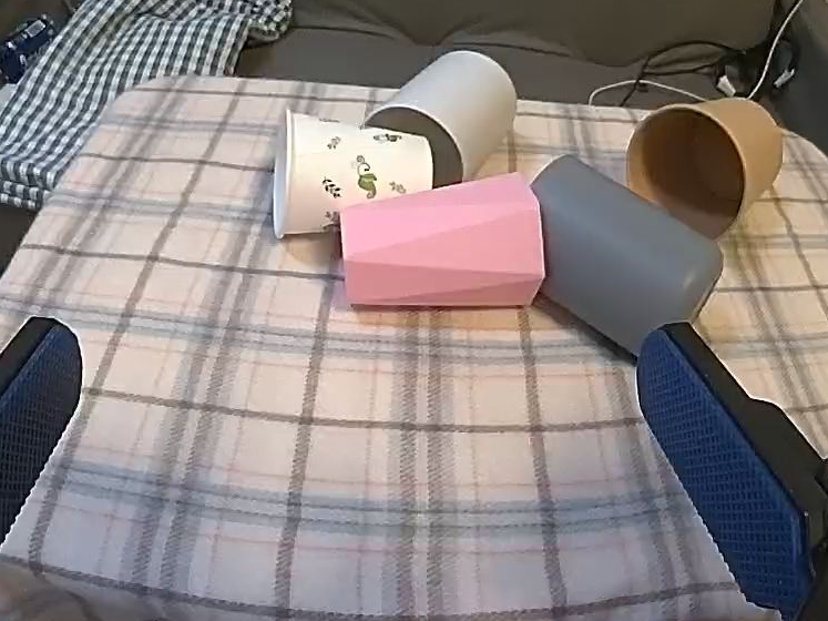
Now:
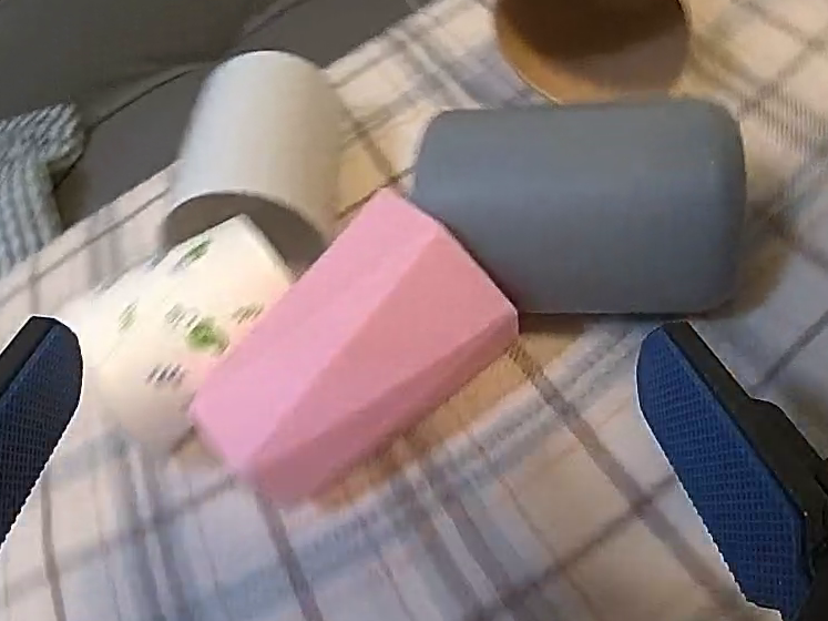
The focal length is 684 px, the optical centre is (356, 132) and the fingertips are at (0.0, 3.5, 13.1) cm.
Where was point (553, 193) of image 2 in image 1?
[604, 233]
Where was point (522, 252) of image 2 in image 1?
[566, 255]
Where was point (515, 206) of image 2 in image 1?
[578, 231]
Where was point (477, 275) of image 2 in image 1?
[538, 244]
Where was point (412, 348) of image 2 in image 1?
[477, 257]
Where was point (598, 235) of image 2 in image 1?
[612, 270]
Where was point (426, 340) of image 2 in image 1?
[488, 258]
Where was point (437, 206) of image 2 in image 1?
[540, 199]
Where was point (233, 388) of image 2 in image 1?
[366, 216]
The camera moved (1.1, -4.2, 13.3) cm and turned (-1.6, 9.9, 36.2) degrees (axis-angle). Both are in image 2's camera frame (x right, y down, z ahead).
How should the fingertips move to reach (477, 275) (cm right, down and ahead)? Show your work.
Match in image 1: (538, 244)
Lens distortion: small
Corrected for the turn = (538, 244) rotated by (1.6, -9.9, -36.2) degrees = (447, 133)
Disparity in y = 133 - 275 = -142 px
Pixels from centre = 133 - 132 = 1 px
Depth = (focal length * move down - pixels from centre * move ahead) / disparity = (684 * (-4.2) - 1 * 13.3) / (-142) = (-2872.8 - 13.3) / (-142) = -2886.1 / (-142) = 20.3 cm
Right of the camera: about 3.7 cm
Down from the camera: about 4.4 cm
From the fingertips = (right, down, depth) - fingertips = (3.7, 4.4, 20.3) - (0.0, 3.5, 13.1) = (3.7, 0.9, 7.2) cm
Would the fingertips close on that exact spot? no
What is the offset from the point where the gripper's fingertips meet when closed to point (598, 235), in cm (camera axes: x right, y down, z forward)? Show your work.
Match in image 1: (612, 270)
Lens distortion: too large to triangulate
Estimated depth: about 18.9 cm
Right of the camera: about 7.0 cm
Down from the camera: about 3.0 cm
From the fingertips = (right, down, depth) - fingertips = (7.0, 3.0, 18.9) - (0.0, 3.5, 13.1) = (7.0, -0.5, 5.8) cm
Would the fingertips close on that exact spot? no
